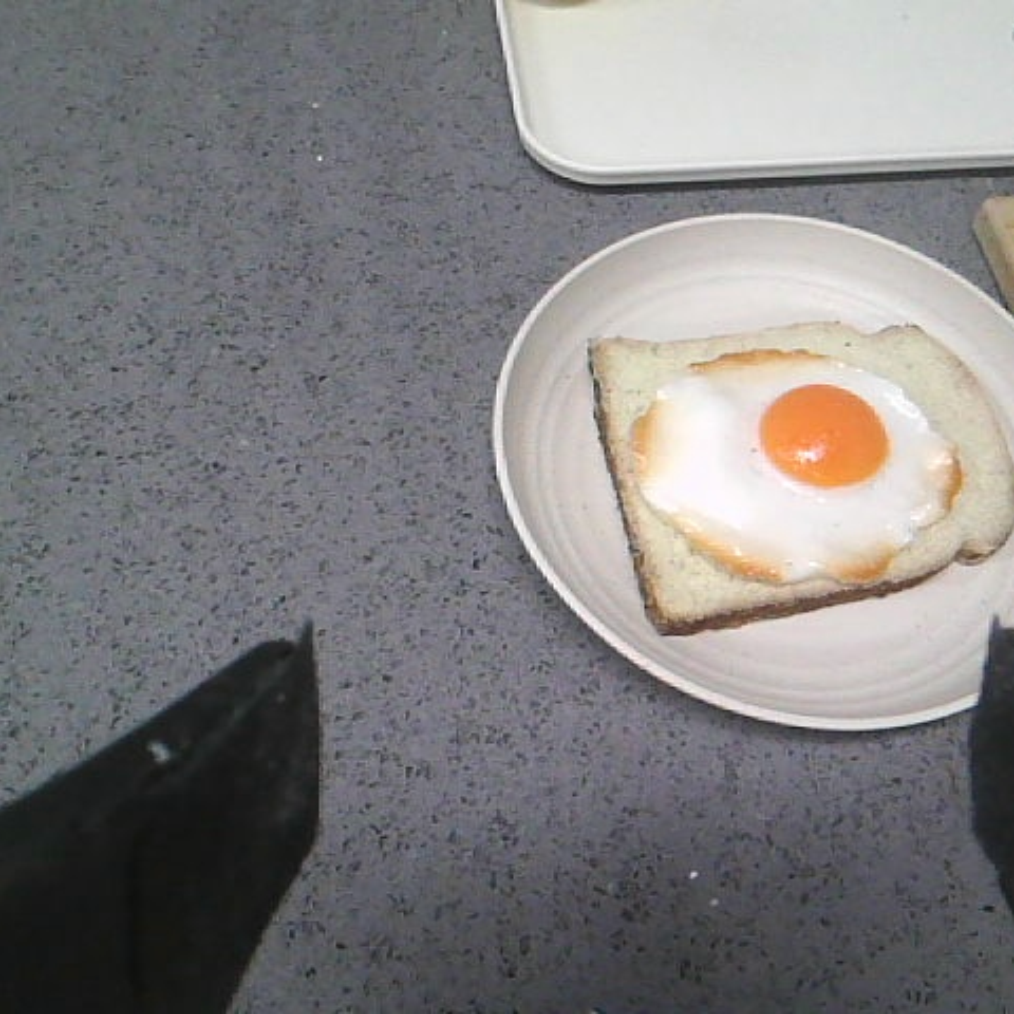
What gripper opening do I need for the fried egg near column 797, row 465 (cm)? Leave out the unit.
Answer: 8.9
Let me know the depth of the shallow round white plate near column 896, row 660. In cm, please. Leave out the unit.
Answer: 31.7
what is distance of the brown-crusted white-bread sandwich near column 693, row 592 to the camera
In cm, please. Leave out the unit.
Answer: 30.7
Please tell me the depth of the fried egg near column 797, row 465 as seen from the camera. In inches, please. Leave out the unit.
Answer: 12.8
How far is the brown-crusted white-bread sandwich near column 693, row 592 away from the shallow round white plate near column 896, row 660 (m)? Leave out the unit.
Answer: 0.067
